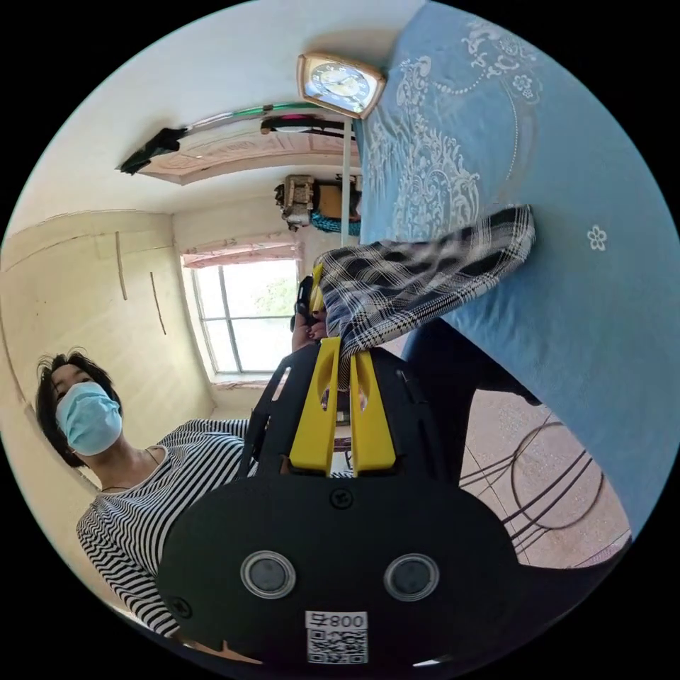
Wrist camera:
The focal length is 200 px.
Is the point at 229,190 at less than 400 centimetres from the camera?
Yep
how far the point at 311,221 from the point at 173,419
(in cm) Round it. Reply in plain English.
As the crow flies, the point at 311,221 to the point at 173,419 is 462 centimetres.
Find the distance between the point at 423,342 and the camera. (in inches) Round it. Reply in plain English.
The depth of the point at 423,342 is 17 inches.
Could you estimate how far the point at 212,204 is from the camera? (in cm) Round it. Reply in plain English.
The point at 212,204 sits 276 centimetres from the camera.
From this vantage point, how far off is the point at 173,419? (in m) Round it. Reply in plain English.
From the lens, the point at 173,419 is about 3.16 metres away.
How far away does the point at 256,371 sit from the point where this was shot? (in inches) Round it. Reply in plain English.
The point at 256,371 has a depth from the camera of 191 inches.
